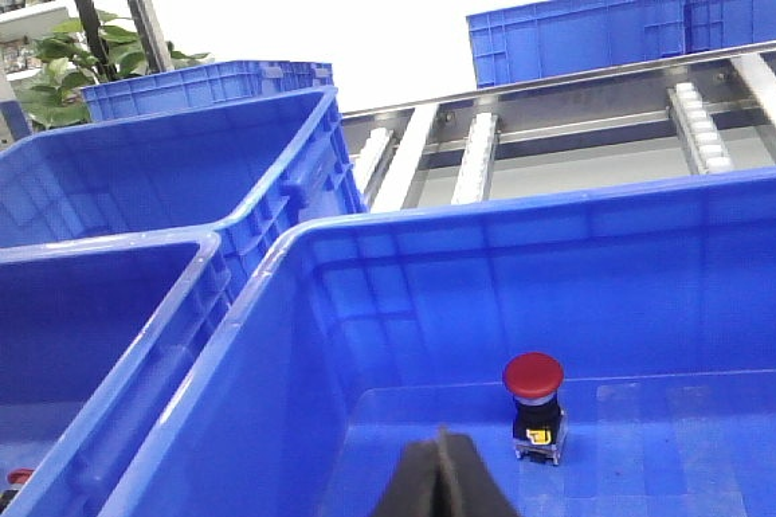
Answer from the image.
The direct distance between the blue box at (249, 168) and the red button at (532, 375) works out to 0.53 m.
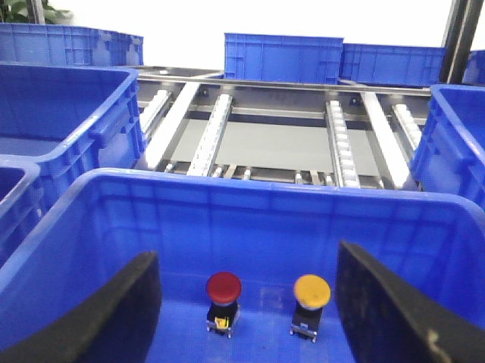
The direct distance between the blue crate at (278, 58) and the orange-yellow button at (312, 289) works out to 1.12 m.
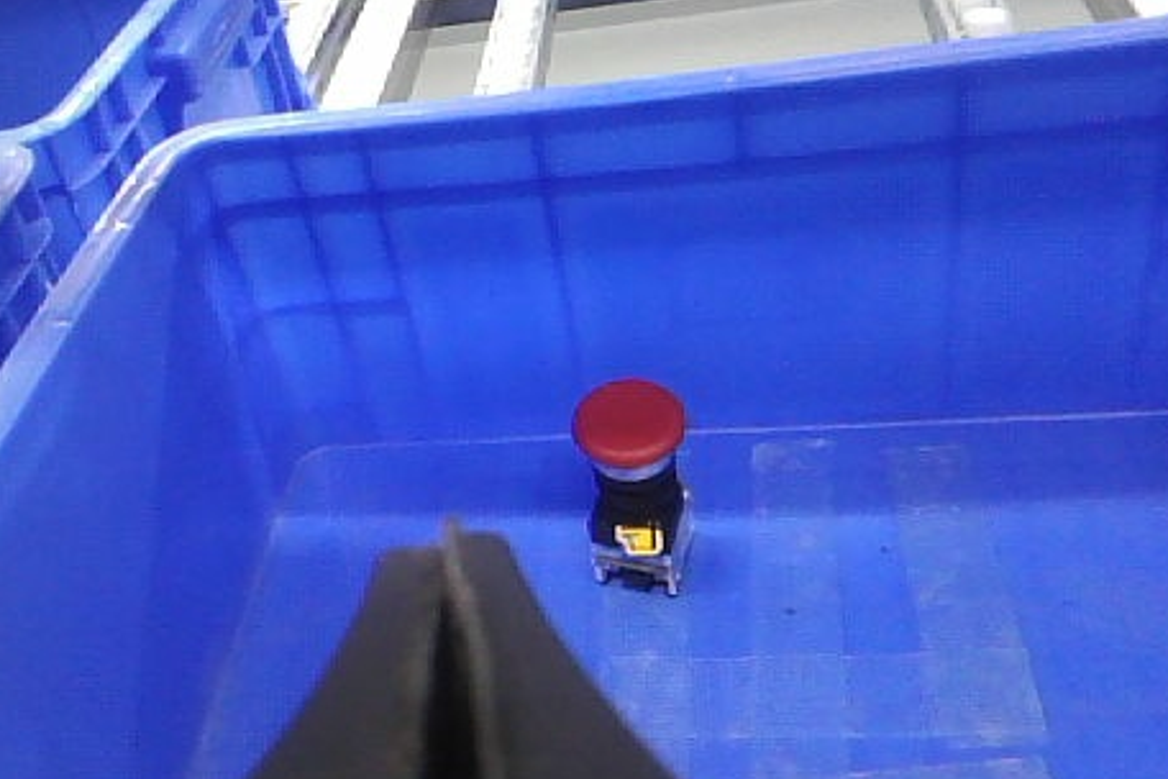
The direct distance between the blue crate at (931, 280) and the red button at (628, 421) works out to 0.13 m.
